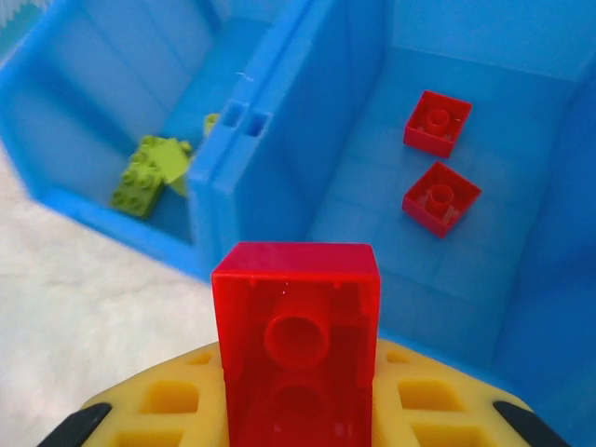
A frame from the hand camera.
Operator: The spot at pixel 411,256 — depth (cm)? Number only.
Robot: 22.7
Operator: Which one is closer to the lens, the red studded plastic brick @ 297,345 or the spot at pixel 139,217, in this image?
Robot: red studded plastic brick @ 297,345
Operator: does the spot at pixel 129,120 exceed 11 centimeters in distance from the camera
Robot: yes
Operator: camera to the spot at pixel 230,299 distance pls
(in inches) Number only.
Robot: 2.6
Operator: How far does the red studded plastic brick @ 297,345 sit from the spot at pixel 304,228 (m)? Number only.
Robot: 0.171
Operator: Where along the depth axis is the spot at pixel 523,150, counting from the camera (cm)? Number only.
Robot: 23.6
